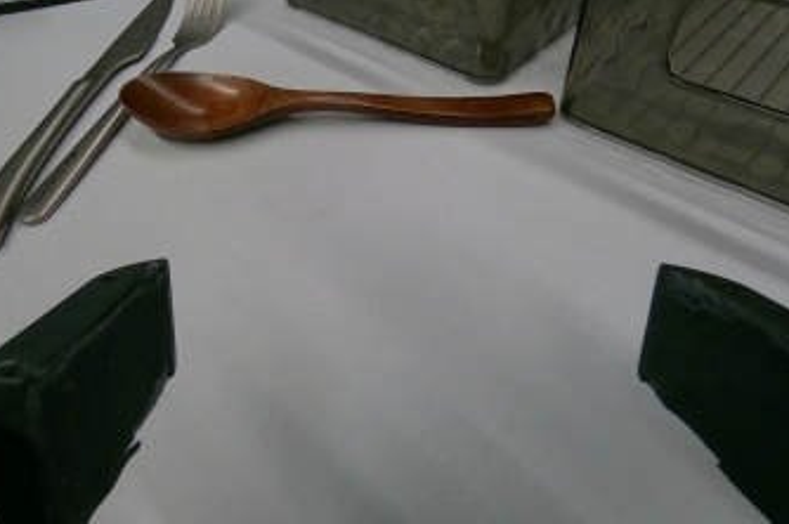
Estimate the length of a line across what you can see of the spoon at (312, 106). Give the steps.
Physical size ≈ 17.6 cm
Edge pixels: (126, 106), (553, 106)
Size in pixels = 553 − 126 = 427 px
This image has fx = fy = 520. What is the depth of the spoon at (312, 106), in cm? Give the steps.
Depth = focal length × physical size ÷ size in pixels = 520 × 17.6 ÷ 427 = 21.4 cm
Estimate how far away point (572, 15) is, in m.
0.245
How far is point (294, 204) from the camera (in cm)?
19.2
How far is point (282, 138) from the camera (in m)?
0.218
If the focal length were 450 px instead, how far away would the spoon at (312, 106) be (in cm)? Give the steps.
Depth = focal length × physical size ÷ size in pixels = 450 × 17.6 ÷ 427 = 18.5 cm
